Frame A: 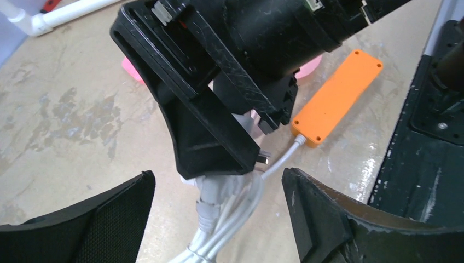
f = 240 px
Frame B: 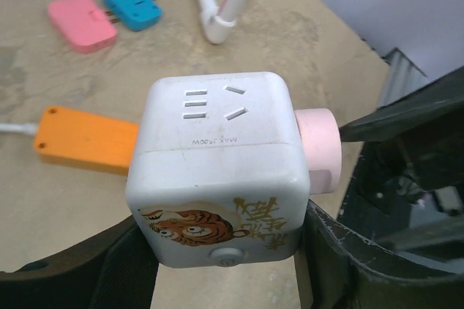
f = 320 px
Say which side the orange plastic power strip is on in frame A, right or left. right
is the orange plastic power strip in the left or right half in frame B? left
